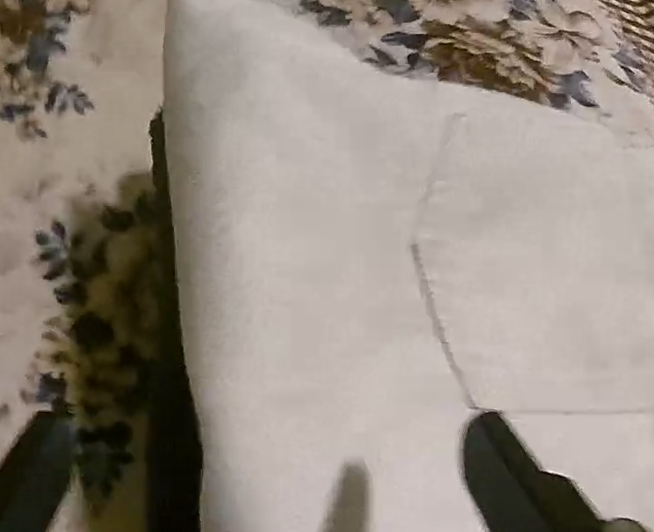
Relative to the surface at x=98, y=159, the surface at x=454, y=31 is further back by 14.6 cm.
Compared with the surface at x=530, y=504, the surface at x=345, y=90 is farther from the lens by 10.5 cm.
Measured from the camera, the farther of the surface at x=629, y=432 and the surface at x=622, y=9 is the surface at x=622, y=9.
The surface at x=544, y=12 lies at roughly 55.5 cm from the camera.
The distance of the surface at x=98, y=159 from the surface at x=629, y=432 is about 34.5 cm.
